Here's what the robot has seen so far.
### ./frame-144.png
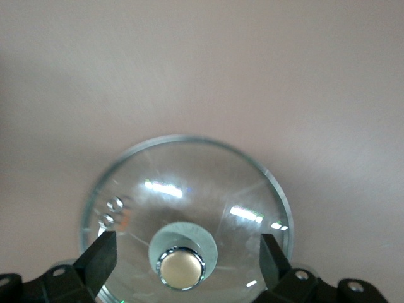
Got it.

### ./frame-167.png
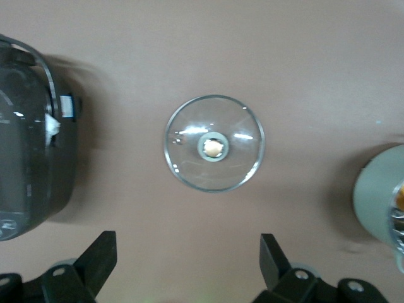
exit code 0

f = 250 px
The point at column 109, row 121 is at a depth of 59.4 centimeters.
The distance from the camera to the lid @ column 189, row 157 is 60.3 centimeters.
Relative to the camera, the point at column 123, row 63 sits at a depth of 57.3 centimeters.
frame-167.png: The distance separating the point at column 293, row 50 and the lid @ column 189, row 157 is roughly 34.9 centimeters.
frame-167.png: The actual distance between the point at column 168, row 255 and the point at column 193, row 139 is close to 31.7 centimeters.
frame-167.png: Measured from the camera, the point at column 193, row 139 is 59.5 centimeters away.
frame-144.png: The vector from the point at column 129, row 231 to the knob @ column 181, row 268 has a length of 8.7 centimeters.
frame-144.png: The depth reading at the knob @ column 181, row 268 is 22.2 centimeters.
